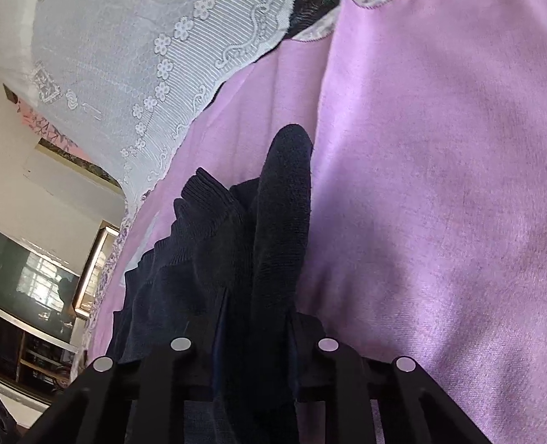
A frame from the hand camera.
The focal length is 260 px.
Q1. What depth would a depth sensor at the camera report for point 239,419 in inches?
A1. 3.6 in

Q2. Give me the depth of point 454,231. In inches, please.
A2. 3.2 in

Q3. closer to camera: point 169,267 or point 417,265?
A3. point 417,265

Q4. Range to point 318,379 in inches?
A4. 2.7 in

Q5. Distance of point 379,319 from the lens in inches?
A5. 3.5 in

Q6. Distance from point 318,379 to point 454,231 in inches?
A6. 2.8 in

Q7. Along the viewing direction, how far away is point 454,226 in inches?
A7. 3.2 in

